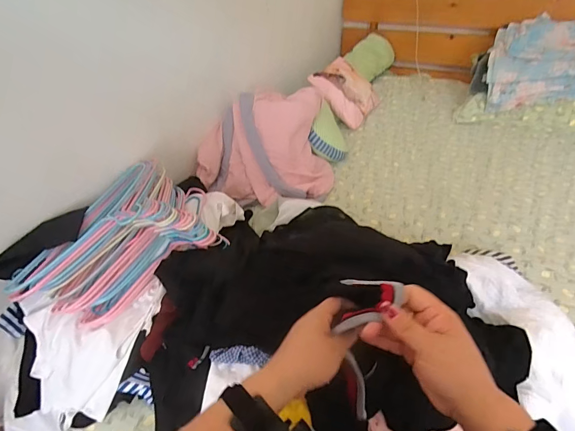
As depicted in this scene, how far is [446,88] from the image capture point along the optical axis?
1.82 meters

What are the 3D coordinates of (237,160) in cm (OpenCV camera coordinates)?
(-17.6, -19.1, 125.2)

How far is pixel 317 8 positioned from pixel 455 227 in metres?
1.12

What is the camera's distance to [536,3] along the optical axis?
5.034ft

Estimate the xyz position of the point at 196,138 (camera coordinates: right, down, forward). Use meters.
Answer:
(-0.318, -0.269, 1.246)

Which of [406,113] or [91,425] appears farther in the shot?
[406,113]

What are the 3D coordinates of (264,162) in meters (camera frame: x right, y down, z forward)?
(-0.079, -0.184, 1.233)

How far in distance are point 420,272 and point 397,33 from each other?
1555 mm

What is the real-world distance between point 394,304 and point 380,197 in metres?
0.93

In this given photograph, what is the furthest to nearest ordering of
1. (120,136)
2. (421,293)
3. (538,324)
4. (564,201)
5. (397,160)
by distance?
(397,160)
(564,201)
(120,136)
(538,324)
(421,293)

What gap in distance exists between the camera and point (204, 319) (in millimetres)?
721

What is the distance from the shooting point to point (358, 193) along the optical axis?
125.7cm

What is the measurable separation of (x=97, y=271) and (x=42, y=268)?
0.373 feet

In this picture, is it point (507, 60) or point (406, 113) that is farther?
point (406, 113)

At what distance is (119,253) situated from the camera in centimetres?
83.8

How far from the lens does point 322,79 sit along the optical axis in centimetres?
152.4

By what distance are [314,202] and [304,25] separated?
88.5 centimetres

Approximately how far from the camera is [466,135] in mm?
1451

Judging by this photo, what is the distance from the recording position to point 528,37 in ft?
4.57

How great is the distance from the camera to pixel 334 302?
1.357ft

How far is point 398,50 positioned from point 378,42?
4.50 inches

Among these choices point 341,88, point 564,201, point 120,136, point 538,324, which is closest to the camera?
point 538,324

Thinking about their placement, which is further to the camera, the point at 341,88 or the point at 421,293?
the point at 341,88
